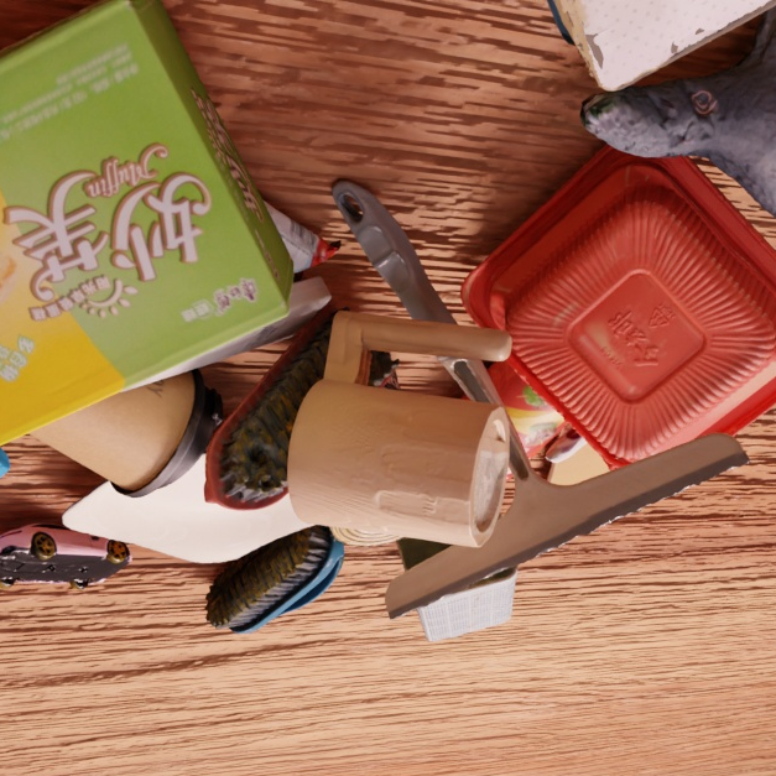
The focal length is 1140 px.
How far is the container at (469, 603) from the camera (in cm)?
96.9
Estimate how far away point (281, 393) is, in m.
0.676
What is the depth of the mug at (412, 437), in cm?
63.4
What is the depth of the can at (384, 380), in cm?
77.0
